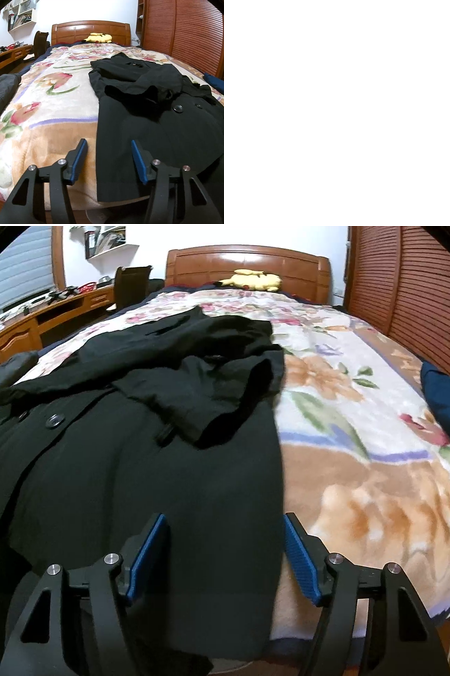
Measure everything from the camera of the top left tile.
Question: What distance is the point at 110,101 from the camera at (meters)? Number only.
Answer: 0.181

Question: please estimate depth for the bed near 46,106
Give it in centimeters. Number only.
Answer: 19.4

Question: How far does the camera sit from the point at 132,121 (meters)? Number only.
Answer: 0.155

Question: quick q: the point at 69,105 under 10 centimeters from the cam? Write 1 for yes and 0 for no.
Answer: 0

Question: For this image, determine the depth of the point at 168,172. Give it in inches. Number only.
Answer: 2.4

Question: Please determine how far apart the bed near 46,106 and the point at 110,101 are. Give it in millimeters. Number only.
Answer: 135

